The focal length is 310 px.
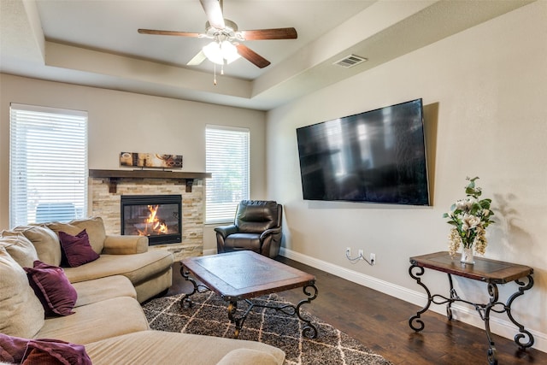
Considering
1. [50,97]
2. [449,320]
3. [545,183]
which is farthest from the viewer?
[50,97]

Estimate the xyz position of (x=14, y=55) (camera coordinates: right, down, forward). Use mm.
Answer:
(-2800, -1379, 3316)

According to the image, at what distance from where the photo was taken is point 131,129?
471cm

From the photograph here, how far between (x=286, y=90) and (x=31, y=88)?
3.45 m

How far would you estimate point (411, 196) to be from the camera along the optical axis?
10.5ft

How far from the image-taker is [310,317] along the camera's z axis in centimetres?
287

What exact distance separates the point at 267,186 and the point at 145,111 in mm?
2503

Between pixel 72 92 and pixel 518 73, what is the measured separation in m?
5.18

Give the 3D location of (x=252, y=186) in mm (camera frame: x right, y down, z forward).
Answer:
(-400, 82, 5848)

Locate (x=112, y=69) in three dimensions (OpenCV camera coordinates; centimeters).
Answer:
(-210, -147, 400)

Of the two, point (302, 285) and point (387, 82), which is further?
point (387, 82)

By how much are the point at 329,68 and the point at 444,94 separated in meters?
1.34

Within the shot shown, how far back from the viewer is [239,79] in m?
4.92

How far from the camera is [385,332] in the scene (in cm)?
265

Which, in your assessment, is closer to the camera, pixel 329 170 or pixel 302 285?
pixel 302 285

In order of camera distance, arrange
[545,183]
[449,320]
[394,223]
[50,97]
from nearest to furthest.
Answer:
[545,183], [449,320], [394,223], [50,97]

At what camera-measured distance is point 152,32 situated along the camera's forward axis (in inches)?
104

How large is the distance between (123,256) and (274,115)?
3.52 metres

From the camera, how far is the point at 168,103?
502cm

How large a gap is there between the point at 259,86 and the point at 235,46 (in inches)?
77.3

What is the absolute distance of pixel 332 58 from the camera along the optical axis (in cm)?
345

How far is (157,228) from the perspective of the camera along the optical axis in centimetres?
491

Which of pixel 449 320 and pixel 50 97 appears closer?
pixel 449 320
